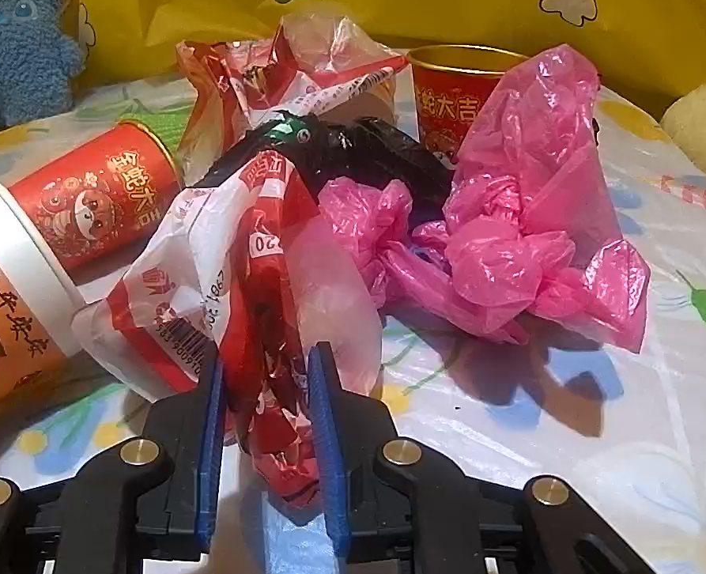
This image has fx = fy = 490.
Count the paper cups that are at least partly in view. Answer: three
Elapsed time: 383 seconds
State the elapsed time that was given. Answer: The elapsed time is 383 seconds.
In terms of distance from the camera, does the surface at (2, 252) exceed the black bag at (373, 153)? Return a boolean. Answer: false
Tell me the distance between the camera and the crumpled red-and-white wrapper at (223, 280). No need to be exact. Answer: 110 millimeters
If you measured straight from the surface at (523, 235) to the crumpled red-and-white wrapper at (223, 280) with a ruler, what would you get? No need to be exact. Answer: 104 millimeters
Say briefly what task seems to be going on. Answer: picking up crumpled plastic bags
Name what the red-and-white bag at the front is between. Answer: the gripper's jaws
